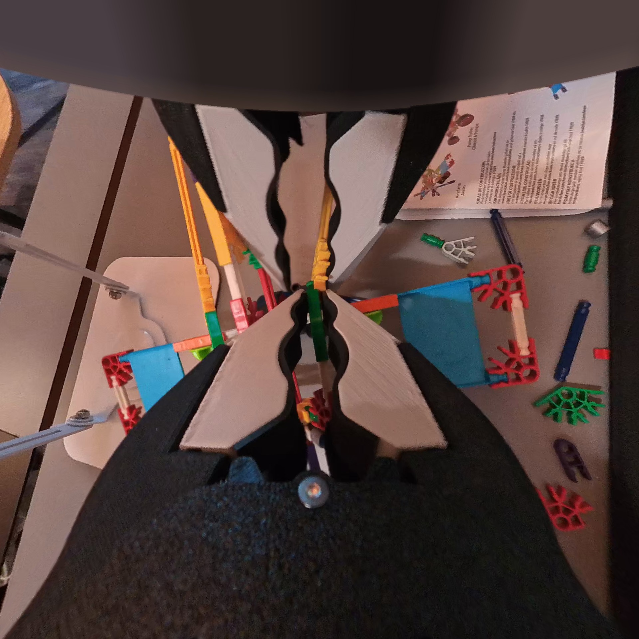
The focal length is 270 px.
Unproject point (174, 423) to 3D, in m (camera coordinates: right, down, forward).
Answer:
(-0.037, 0.026, 0.068)

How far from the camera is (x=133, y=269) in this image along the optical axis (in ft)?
1.02

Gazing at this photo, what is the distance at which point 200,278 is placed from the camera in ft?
0.51

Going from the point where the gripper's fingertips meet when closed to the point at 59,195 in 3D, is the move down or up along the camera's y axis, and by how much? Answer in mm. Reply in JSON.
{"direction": "up", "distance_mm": 163}

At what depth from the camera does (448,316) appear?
0.14 m

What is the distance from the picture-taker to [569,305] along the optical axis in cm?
18.5

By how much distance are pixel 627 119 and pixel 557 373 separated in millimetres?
180

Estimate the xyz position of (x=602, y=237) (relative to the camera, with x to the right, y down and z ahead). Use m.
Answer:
(0.197, -0.057, 0.186)

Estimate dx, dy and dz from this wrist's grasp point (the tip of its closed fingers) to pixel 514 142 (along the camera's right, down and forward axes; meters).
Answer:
(0.144, -0.116, 0.047)

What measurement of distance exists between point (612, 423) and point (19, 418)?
57.2 centimetres

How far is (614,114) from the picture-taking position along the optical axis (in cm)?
18.9

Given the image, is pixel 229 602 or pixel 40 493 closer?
pixel 229 602

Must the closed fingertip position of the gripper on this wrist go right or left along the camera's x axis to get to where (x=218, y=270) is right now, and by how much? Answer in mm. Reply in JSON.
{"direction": "left", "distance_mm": 105}

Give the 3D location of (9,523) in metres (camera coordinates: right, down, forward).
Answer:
(-0.346, 0.228, 0.300)

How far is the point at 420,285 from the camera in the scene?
216 millimetres

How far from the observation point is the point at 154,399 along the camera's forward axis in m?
0.18

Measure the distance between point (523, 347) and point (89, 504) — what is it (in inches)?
6.83

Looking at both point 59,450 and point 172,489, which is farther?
point 59,450

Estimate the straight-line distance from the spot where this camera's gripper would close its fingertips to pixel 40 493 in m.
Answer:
0.40

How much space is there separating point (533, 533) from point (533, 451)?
0.17 metres

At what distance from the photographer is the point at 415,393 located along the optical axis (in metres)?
0.08

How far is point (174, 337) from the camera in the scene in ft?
0.90

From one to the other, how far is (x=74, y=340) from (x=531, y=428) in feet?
1.51

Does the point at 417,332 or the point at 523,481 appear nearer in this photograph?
the point at 523,481

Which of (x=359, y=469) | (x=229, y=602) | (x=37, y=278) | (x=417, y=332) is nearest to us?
(x=229, y=602)

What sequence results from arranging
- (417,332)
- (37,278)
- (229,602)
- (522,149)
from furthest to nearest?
(37,278) → (522,149) → (417,332) → (229,602)

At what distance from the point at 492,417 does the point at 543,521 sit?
159 mm
